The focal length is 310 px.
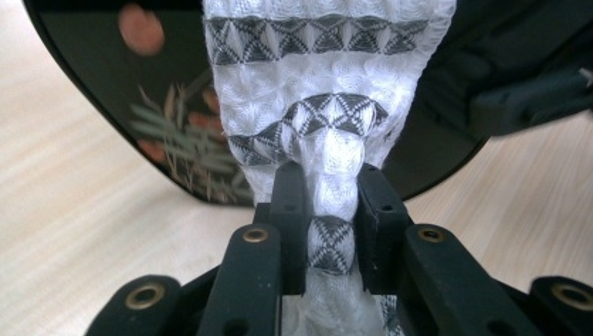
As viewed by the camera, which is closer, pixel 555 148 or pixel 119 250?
pixel 119 250

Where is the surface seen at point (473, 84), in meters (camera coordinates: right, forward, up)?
(0.074, 0.129, 0.035)

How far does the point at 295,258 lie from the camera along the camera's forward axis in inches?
2.81

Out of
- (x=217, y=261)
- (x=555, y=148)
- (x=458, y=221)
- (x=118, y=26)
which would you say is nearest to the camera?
(x=118, y=26)

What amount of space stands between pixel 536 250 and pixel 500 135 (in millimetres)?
150

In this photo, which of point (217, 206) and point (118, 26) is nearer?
point (118, 26)

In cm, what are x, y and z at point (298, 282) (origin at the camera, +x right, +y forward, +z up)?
(0.1, 7.3, -2.7)

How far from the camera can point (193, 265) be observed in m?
0.184

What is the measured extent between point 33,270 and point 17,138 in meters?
0.092

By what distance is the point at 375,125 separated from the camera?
0.086m

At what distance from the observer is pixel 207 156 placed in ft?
0.520

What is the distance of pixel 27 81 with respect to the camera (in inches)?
8.82

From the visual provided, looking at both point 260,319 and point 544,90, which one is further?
point 544,90

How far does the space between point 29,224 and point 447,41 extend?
0.237 m

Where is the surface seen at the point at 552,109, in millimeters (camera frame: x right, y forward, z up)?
(105, 126, 24)

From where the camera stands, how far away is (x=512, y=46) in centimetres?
11.6

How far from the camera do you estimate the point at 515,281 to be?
213mm

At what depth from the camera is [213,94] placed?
0.129 meters

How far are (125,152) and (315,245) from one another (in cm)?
18.5

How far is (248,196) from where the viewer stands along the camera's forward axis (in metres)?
0.187

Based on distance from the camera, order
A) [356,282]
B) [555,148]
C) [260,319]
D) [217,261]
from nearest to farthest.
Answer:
[260,319] → [356,282] → [217,261] → [555,148]

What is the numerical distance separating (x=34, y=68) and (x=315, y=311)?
10.83 inches

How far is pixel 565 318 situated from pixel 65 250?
0.218 meters
